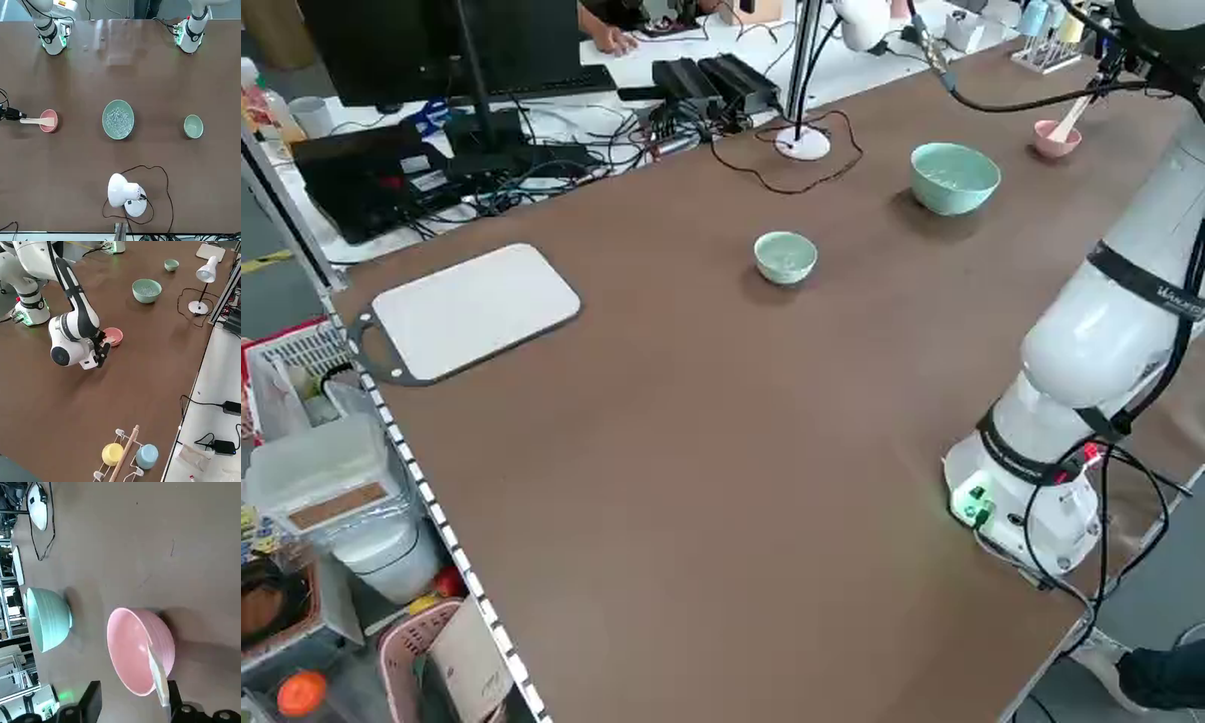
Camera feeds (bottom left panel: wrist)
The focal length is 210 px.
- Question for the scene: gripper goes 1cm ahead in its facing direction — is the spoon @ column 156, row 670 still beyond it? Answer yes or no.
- Yes.
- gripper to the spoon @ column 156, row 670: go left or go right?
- Right.
